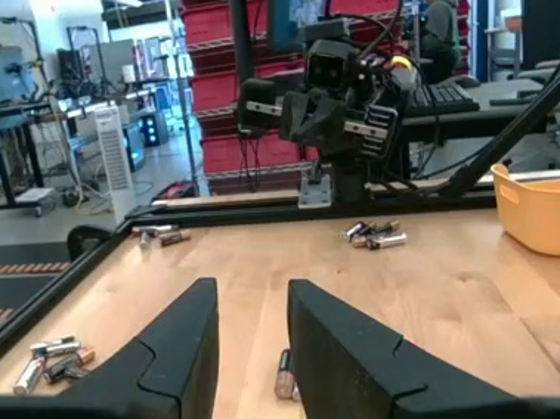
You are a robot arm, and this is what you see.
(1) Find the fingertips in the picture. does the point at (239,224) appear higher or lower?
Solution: higher
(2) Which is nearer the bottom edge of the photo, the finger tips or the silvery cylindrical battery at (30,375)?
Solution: the silvery cylindrical battery at (30,375)
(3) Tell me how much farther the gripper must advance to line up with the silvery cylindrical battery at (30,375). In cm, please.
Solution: ~25.6 cm
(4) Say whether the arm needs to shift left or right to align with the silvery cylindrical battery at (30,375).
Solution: left
